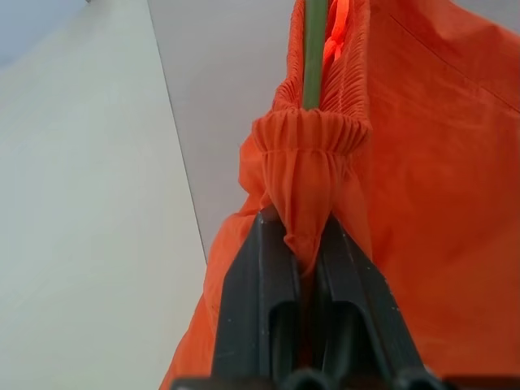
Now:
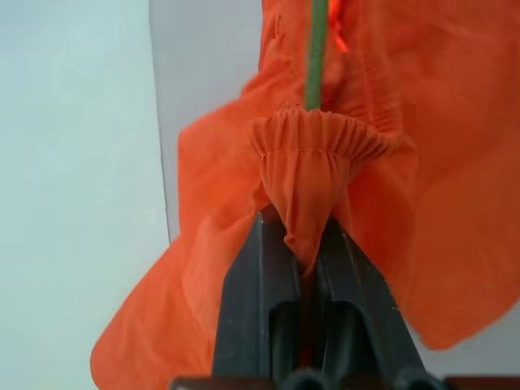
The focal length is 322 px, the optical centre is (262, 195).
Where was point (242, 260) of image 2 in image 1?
on the gripper
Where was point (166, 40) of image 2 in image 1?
[191, 118]
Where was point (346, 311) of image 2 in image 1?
on the gripper
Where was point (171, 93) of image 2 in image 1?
[203, 169]
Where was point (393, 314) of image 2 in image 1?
on the gripper
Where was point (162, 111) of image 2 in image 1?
[197, 186]
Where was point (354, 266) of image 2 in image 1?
on the gripper
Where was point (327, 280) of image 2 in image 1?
on the gripper
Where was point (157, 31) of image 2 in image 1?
[180, 110]
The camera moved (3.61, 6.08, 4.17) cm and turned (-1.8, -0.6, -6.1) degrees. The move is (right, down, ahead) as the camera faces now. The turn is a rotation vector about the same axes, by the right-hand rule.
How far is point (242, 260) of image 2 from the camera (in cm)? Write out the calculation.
Match in image 1: it moves with the camera, so can't triangulate
Estimated depth ≈ 6.7 cm
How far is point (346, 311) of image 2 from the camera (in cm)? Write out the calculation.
Match in image 1: it moves with the camera, so can't triangulate
Estimated depth ≈ 6.1 cm
